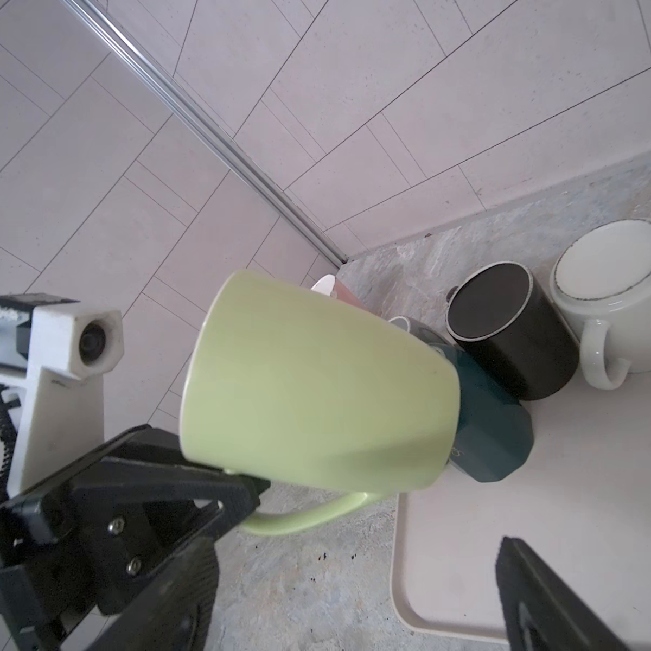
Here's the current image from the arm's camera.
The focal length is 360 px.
Question: Cutting the print down the middle and keeping only the right piece, would you still have most of the white mug @ 624,286?
a. no
b. yes
Answer: b

Question: If this shot were printed on clear film and looked at from the front, would the green mug @ 320,401 appear on the left or right of the white mug @ 624,286?
a. left
b. right
Answer: a

Question: Which of the white mug @ 624,286 or the green mug @ 320,401 would a ball rolled straight from the camera at constant speed take longer to hit, if aimed at each in turn?
a. the white mug
b. the green mug
Answer: a

